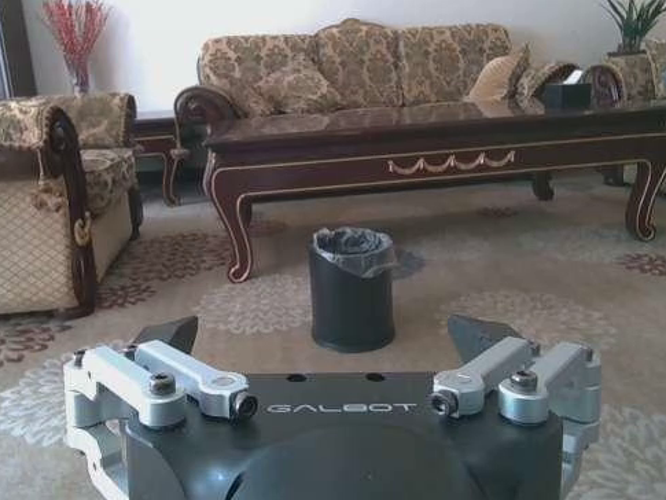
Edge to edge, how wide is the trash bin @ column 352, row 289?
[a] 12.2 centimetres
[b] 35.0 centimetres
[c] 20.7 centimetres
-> [c] 20.7 centimetres
